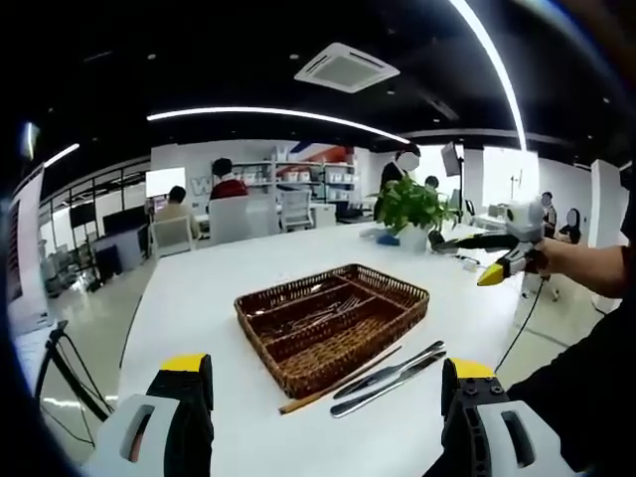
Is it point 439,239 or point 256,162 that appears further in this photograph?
point 256,162

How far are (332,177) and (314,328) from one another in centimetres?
530.5

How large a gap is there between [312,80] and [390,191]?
2.087 meters

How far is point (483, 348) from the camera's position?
0.294 meters

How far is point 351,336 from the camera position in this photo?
0.366 metres

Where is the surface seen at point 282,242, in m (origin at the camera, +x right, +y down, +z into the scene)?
(-0.239, -0.073, 1.050)

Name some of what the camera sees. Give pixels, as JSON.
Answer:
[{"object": "wicker tray", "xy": [299, 372]}]

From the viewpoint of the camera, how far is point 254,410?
21.4 centimetres

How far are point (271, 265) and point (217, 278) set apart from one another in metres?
0.204

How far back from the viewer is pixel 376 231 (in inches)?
43.48

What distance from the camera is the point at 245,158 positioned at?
438.1 centimetres

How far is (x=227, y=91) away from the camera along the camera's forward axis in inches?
84.55

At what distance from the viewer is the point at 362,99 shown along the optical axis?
283.1 cm

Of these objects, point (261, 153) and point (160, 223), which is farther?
point (261, 153)

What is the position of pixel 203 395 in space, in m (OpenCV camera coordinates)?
(-0.053, 0.058, 0.062)

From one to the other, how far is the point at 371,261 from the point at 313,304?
0.384 metres

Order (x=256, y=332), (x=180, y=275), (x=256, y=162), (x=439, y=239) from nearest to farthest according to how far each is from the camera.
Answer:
(x=256, y=332), (x=180, y=275), (x=439, y=239), (x=256, y=162)

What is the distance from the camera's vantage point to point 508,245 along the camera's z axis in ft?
0.959
